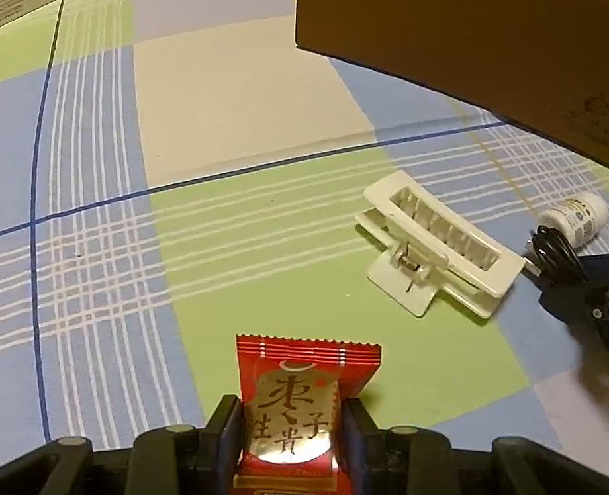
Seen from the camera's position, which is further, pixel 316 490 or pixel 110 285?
pixel 110 285

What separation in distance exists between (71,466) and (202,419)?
0.129 m

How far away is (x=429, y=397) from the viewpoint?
8.25 inches

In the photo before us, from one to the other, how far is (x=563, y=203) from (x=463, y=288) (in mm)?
88

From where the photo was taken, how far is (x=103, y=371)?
0.687ft

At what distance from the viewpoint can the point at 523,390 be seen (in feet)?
0.696

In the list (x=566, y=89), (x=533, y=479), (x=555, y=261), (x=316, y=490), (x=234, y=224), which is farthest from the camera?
(x=566, y=89)

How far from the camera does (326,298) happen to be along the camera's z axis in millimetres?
240

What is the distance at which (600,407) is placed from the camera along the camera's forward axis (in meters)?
0.206

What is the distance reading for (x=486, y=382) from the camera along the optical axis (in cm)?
21.4

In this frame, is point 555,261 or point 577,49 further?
point 577,49

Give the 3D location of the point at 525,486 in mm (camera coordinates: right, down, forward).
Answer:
(37, 39, 69)

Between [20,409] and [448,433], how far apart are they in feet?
0.647

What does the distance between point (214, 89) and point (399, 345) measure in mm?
221

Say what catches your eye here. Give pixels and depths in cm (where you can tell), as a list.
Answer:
- black cable (552,245)
- red snack packet (304,390): 14.4 cm

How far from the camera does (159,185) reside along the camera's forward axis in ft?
0.913

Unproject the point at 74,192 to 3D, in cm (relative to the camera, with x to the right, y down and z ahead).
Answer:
(-13.8, -3.5, 27.3)

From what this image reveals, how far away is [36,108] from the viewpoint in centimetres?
31.8
